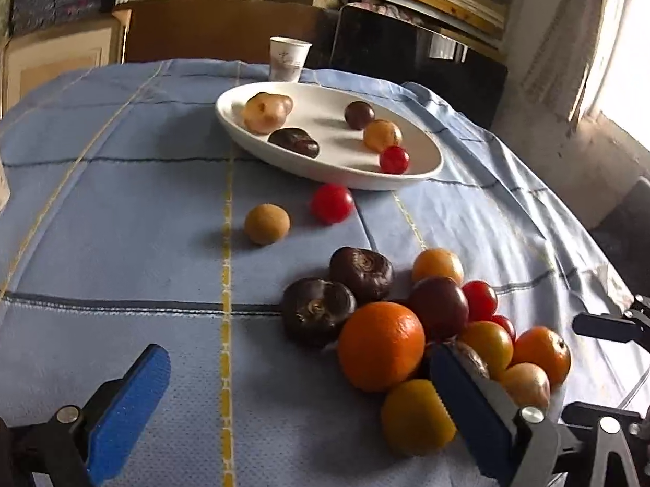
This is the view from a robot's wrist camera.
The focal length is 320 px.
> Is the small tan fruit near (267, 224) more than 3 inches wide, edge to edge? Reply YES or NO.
NO
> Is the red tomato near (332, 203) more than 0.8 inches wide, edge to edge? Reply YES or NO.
YES
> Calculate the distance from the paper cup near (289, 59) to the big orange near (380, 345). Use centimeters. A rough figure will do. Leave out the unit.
51
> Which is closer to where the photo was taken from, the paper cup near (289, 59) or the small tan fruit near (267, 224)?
small tan fruit
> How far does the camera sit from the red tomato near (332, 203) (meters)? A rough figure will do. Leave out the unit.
0.23
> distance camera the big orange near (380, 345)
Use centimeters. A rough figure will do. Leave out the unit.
14
